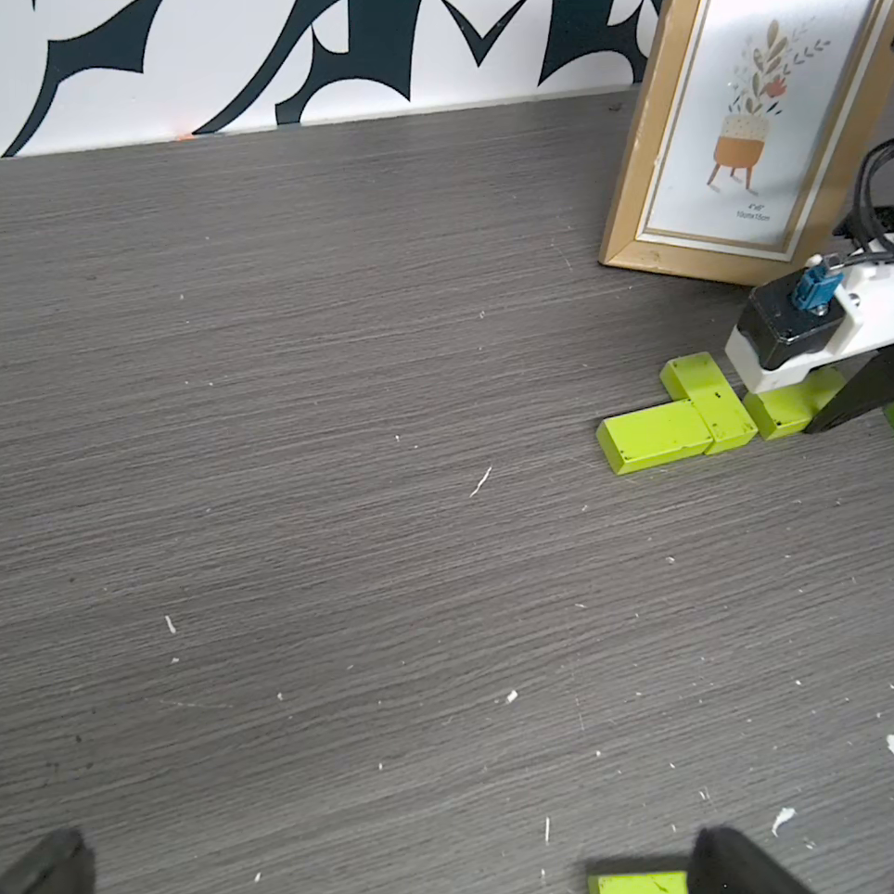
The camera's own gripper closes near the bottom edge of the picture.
Measured left/right from the fingertips, the lime green rectangular blocks at pixel (709, 406) sit 19.6cm right.
The approach-axis offset between the TCP and the lime green rectangular blocks at pixel (709, 406) is 29.8cm.
